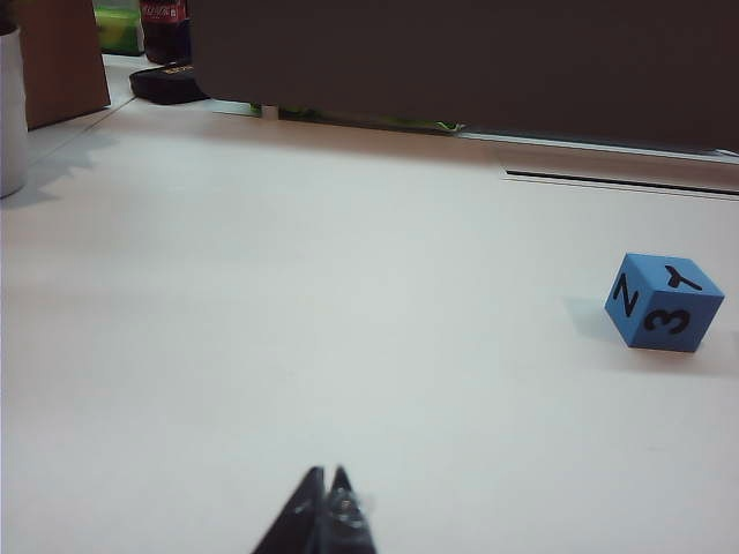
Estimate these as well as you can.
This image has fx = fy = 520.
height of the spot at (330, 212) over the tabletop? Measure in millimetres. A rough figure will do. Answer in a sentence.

It's 0 mm up.

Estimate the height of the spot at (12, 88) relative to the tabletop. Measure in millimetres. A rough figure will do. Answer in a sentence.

It's 96 mm up.

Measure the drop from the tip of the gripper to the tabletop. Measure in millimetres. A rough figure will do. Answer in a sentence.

I'd estimate 142 mm.

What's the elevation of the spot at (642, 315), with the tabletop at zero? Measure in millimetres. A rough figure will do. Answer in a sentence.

Its height is 27 mm.

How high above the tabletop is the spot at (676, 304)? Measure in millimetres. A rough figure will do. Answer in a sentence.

Its height is 39 mm.

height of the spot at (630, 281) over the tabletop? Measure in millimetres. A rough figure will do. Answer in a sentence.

Its height is 38 mm.

